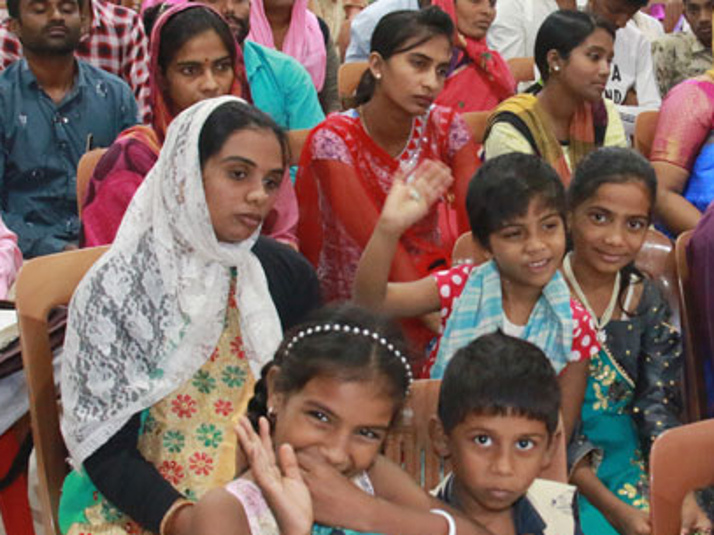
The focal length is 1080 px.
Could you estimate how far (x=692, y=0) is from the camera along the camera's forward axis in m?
4.30

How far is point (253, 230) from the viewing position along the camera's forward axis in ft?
6.32

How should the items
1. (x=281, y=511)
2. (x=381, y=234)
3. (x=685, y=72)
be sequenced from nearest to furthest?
(x=281, y=511), (x=381, y=234), (x=685, y=72)

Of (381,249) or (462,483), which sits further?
(381,249)

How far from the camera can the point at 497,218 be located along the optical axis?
82.2 inches

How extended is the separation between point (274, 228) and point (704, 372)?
43.9 inches

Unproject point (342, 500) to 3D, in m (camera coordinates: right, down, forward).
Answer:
(-0.02, 0.33, 1.55)

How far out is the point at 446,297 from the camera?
2213 millimetres

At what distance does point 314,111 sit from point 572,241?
1468 mm

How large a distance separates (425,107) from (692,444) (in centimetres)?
134

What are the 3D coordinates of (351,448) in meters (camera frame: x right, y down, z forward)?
(-0.01, 0.26, 1.61)

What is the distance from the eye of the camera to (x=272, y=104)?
3421mm

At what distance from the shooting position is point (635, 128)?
3341mm

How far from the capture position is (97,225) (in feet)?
8.12

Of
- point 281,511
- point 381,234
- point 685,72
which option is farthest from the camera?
point 685,72

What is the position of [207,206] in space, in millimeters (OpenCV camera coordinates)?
(-256, -107, 1893)

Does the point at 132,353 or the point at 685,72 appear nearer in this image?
the point at 132,353

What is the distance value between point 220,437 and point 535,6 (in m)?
3.10

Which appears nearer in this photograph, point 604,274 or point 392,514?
point 392,514

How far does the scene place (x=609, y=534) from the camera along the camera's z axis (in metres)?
1.96

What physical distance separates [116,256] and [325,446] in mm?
561

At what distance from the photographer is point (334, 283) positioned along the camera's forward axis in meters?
2.73

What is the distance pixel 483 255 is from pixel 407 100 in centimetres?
59
